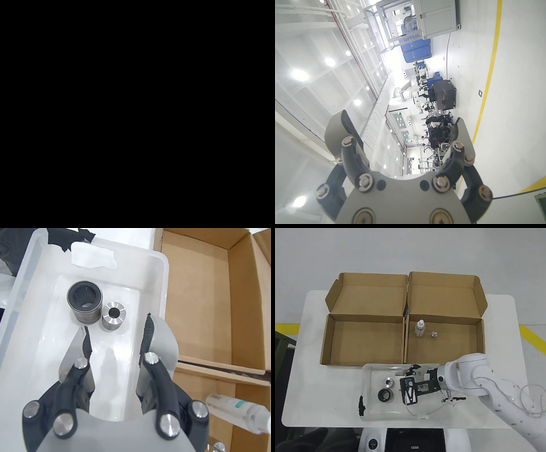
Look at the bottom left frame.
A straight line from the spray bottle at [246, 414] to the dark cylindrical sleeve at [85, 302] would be 298 millimeters long.
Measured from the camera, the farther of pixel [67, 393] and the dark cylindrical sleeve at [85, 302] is the dark cylindrical sleeve at [85, 302].
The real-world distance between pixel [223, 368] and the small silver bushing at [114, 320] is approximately 191 millimeters.
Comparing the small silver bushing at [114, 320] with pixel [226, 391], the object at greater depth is pixel [226, 391].
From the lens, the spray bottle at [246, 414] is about 208 millimeters away.
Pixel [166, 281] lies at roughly 202 millimeters from the camera.
